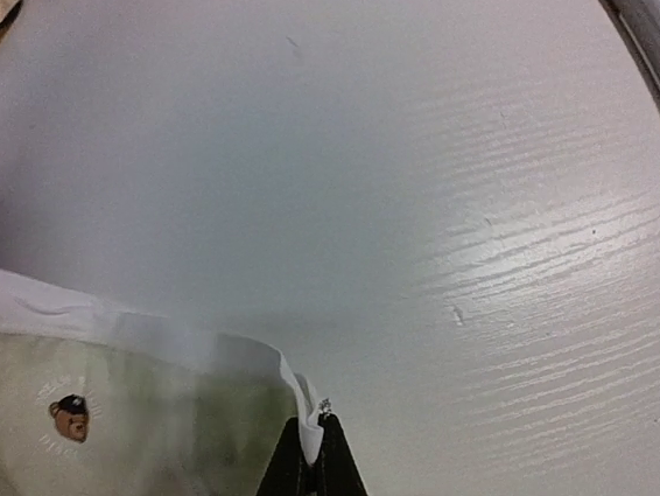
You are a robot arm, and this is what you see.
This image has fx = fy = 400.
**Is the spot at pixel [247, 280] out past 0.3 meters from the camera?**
No

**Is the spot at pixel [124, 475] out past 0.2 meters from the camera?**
No

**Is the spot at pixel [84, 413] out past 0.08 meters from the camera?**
Yes

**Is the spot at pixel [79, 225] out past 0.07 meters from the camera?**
Yes

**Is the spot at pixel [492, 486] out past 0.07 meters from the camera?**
Yes

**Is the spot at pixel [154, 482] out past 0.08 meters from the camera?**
Yes

